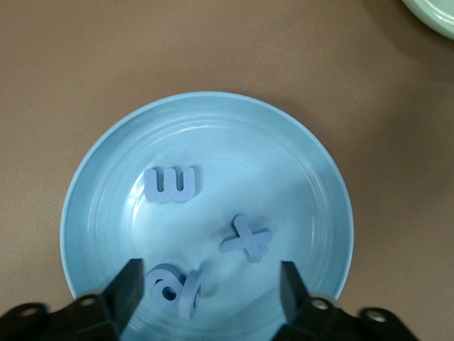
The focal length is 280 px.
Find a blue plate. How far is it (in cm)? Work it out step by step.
Location: (264, 170)
Opposite edges: (62, 216), (352, 216)
Span in the image = 352 - 62 = 290 px
Real span ≈ 19.3 cm
Distance from the camera = focal length × real span / span in the image = 280 × 19.3 / 290 = 18.6 cm
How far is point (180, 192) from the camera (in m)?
0.194
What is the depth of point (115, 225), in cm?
20.0
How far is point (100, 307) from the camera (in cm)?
10.5
